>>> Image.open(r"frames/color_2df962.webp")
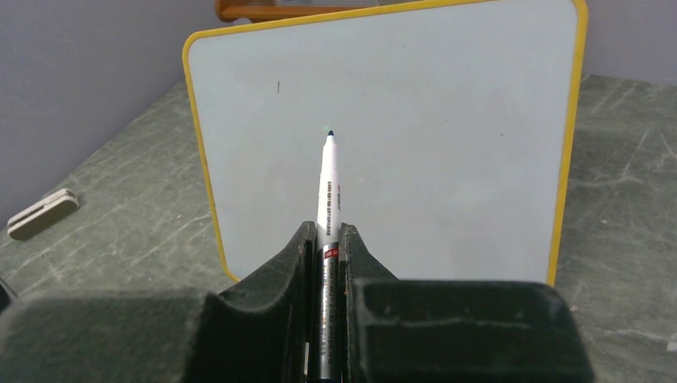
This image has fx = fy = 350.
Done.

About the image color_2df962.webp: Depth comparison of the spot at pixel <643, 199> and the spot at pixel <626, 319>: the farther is the spot at pixel <643, 199>.
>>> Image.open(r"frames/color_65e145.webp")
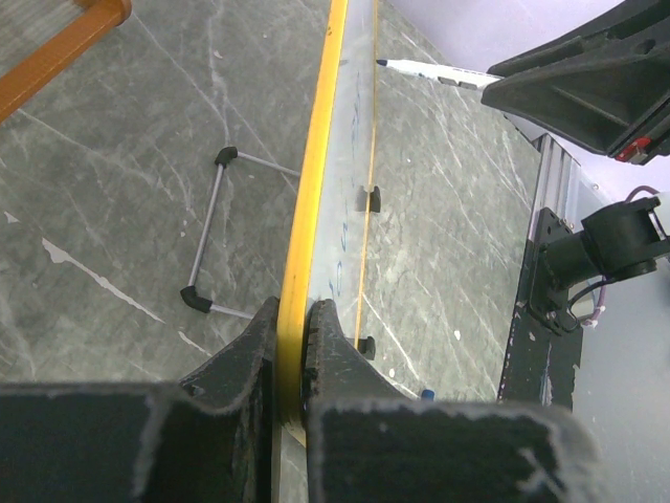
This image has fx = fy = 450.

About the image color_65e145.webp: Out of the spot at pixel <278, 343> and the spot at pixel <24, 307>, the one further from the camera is the spot at pixel <24, 307>.
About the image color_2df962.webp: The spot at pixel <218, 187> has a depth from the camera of 378 mm.
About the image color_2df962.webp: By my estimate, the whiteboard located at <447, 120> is 288 mm from the camera.
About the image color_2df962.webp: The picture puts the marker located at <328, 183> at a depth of 160 mm.
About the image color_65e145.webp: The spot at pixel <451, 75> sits 265 mm from the camera.
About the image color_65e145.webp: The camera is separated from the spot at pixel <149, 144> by 371 mm.
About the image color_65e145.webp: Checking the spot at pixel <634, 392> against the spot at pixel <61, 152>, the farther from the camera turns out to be the spot at pixel <634, 392>.
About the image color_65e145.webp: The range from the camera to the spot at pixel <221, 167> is 399 mm.
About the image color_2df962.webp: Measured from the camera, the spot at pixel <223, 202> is 382 mm away.
